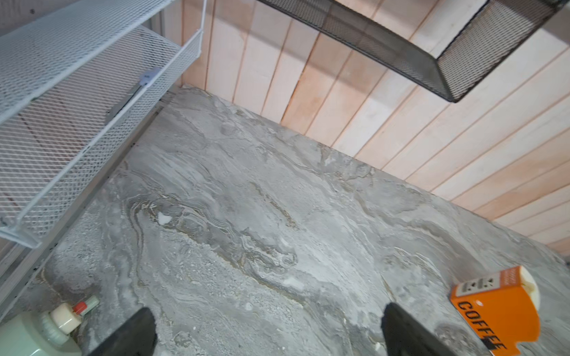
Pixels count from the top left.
> So how far away from us is the spot at (203, 180) in this picture (centimetres)?
That's 41.0 cm.
> Tell me if the spot at (332, 266) is nearer to the camera than 100 cm.
Yes.
> Between the spot at (273, 344) and the spot at (354, 101), which is further from where the shot was taken?
Probably the spot at (354, 101).
